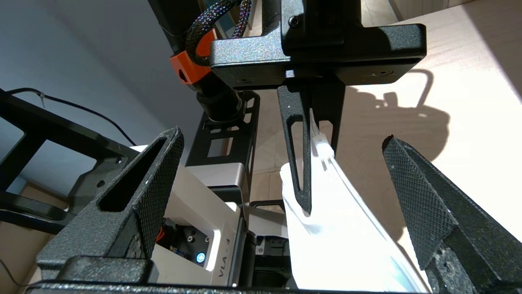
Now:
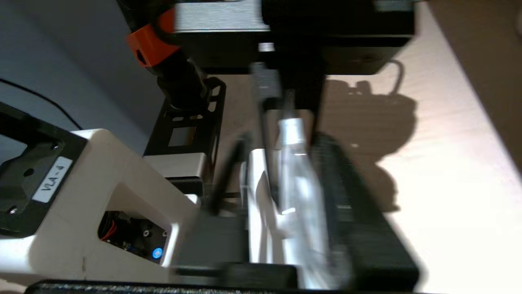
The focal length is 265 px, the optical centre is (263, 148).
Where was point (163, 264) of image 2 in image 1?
[207, 268]
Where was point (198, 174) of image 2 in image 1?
[236, 183]
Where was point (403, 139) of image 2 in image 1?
[439, 147]
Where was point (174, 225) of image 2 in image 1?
[216, 232]
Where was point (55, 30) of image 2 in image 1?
[107, 54]
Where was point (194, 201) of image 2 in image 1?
[234, 209]
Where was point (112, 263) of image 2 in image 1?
[166, 265]
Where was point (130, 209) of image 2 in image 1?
[178, 216]
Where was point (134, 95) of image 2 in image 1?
[174, 109]
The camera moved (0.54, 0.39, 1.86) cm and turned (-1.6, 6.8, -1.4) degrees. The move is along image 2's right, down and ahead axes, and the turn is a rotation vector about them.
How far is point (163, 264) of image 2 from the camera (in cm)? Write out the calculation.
In image 1: (207, 268)
Lens distortion: small
Without the rotation = (207, 268) rotated by (1.6, -6.8, 1.4) degrees = (171, 261)
Parallax in x = 171 - 163 = 8 px, too small to triangulate
Depth by eye ≈ 35.6 cm
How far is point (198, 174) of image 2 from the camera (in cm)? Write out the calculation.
In image 1: (236, 183)
Lens distortion: small
Without the rotation = (236, 183) rotated by (1.6, -6.8, 1.4) degrees = (203, 175)
Parallax in x = 203 - 198 = 5 px, too small to triangulate
Depth by eye ≈ 47.3 cm
